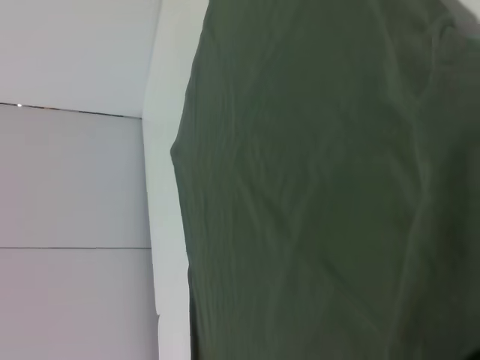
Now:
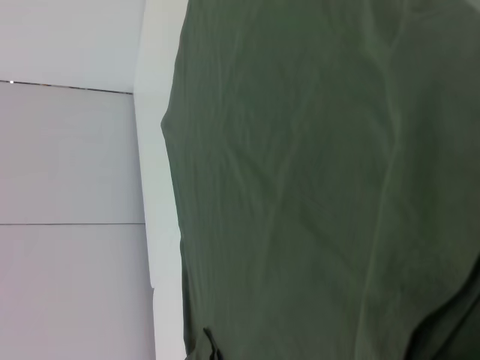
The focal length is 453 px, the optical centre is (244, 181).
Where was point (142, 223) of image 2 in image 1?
[149, 248]
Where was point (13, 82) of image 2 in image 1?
[20, 105]
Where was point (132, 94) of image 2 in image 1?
[141, 119]
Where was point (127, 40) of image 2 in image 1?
[137, 66]
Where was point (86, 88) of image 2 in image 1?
[95, 112]
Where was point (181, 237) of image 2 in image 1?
[189, 265]
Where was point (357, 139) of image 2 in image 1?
[380, 184]
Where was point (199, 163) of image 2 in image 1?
[210, 193]
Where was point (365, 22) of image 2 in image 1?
[389, 69]
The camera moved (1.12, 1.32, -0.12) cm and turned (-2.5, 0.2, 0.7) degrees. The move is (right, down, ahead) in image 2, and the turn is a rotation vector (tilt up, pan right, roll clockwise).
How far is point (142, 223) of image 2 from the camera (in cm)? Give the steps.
Match in image 1: (149, 248)
Lens distortion: small
Without the rotation = (149, 248) rotated by (2.5, -0.2, -0.7) degrees = (149, 229)
Shift in x = 149 - 142 = 7 px, too small to triangulate
Depth by eye ≈ 103.5 cm
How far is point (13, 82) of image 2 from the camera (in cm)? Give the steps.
Match in image 1: (20, 105)
Lens distortion: small
Without the rotation = (20, 105) rotated by (2.5, -0.2, -0.7) degrees = (15, 87)
Shift in y = 87 - 82 = 5 px, too small to triangulate
Depth by eye ≈ 110.6 cm
